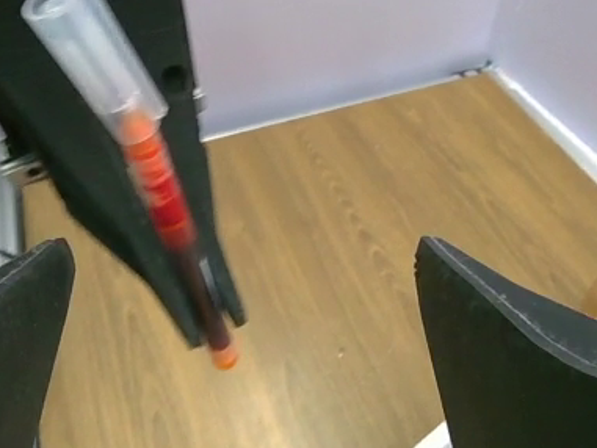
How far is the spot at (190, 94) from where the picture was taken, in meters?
0.183
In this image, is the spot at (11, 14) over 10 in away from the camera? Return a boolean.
False
